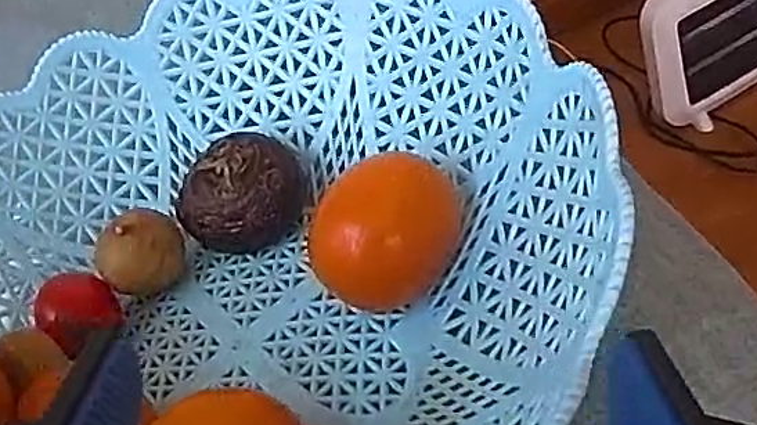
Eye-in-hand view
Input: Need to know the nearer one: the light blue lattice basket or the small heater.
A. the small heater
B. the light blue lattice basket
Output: B.
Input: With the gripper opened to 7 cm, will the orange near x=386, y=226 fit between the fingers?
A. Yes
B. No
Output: A.
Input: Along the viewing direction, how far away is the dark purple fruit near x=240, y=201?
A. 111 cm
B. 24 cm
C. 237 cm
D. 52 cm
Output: B.
